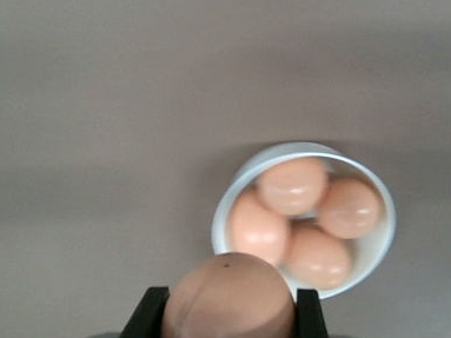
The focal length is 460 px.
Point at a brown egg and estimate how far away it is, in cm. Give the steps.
Pixel: (259, 231)
Endpoints: (229, 214), (289, 237)
Size in the image = √((289 − 229)² + (237 − 214)²) = 64 px
Physical size ≈ 4.2 cm
Depth = focal length × physical size ÷ size in the image = 460 × 4.2 ÷ 64 = 30.2 cm
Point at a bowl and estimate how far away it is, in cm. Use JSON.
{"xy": [370, 249], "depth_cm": 31.6}
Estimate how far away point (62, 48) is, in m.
0.281
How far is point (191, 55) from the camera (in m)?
0.290
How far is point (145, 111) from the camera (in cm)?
30.3
